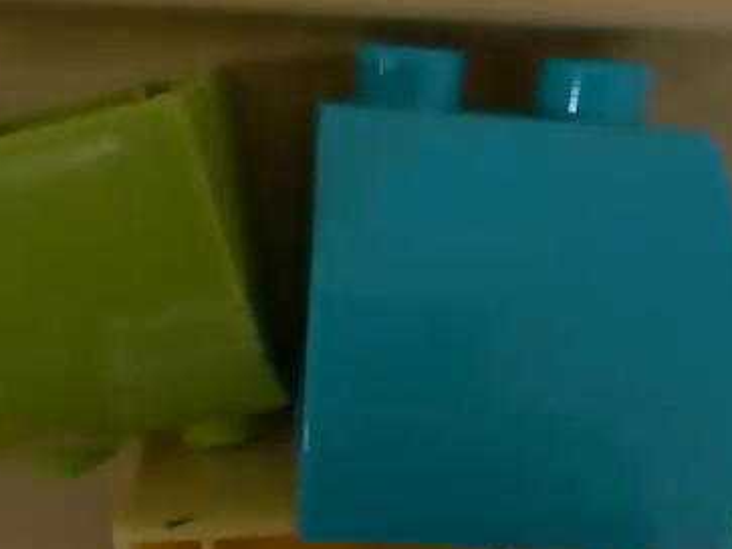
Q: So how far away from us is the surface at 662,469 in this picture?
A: It's about 2.3in away.
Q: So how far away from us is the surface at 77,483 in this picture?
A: It's about 3.4in away.
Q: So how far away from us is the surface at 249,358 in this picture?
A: It's about 2.4in away.
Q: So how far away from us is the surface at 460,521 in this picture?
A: It's about 2.2in away.
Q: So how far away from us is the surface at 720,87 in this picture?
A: It's about 3.2in away.
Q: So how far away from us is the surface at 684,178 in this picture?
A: It's about 2.5in away.
